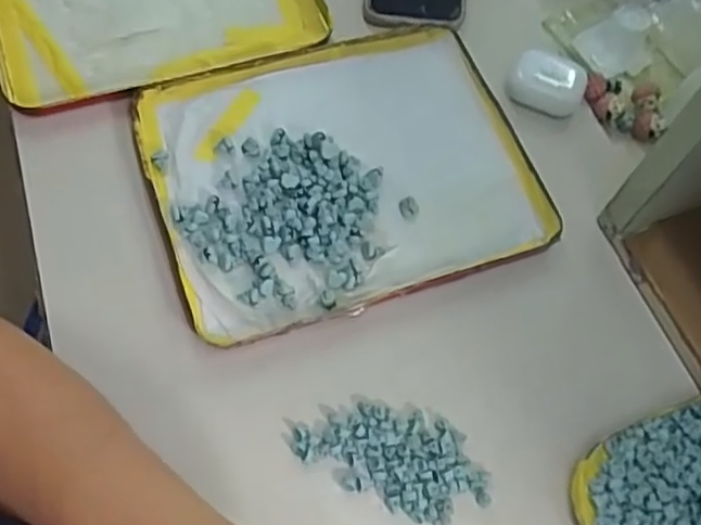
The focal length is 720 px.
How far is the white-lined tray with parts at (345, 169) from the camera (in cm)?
48.6
